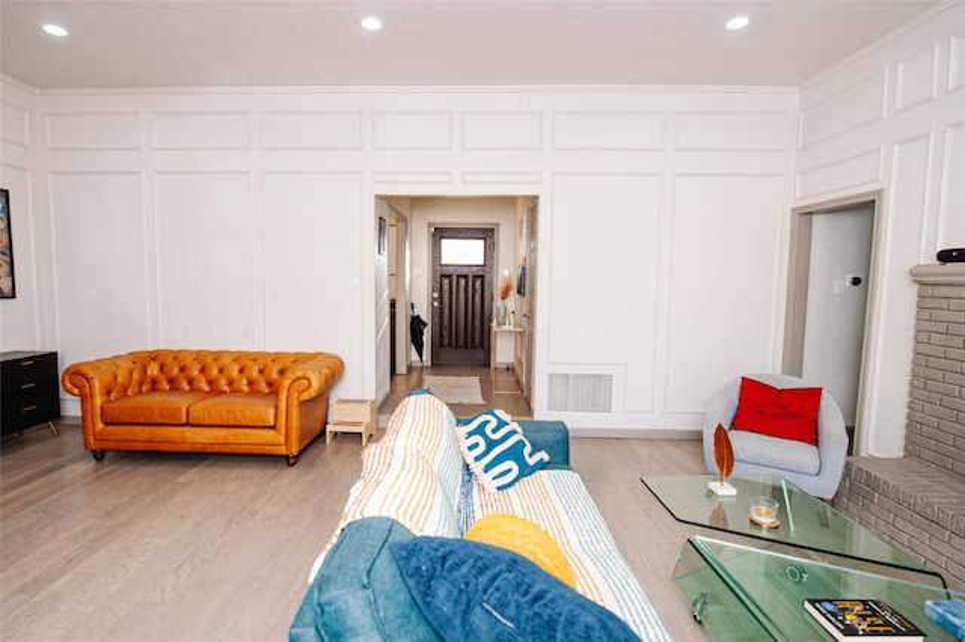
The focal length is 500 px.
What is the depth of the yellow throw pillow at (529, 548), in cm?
131.1
